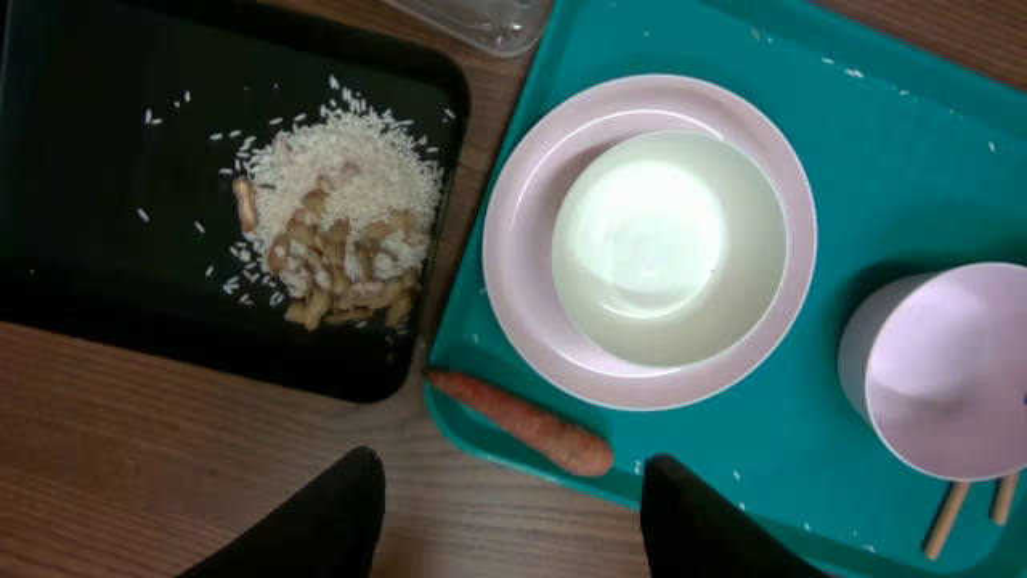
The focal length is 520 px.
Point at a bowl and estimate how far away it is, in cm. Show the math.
Location: (671, 233)
Edges: (669, 130), (669, 366)
Size in the image = 366 - 130 = 236 px
Physical size: about 12.6 cm
Depth = focal length * physical size / size in the image = 520 * 12.6 / 236 = 27.8 cm
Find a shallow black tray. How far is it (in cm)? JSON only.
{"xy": [105, 281], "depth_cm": 30.4}
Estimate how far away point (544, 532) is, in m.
0.341
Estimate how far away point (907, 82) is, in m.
0.292
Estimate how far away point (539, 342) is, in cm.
30.0
